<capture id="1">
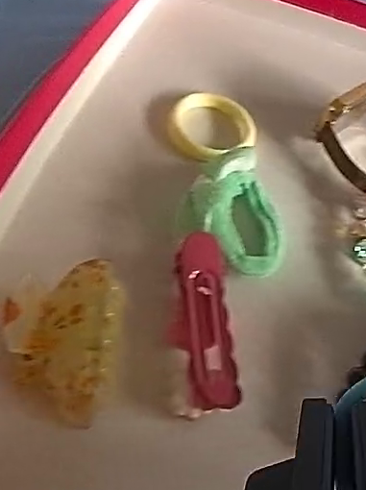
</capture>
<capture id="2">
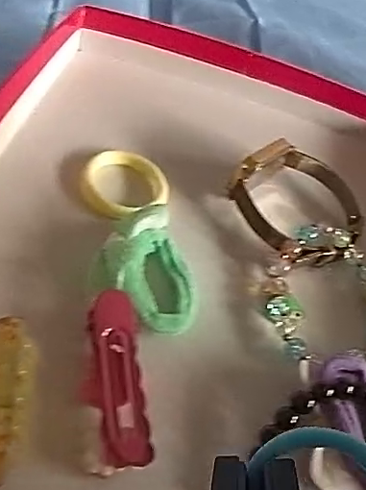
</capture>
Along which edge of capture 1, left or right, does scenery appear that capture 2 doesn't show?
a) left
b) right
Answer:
a) left
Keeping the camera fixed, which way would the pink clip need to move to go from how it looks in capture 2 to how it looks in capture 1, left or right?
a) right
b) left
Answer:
a) right
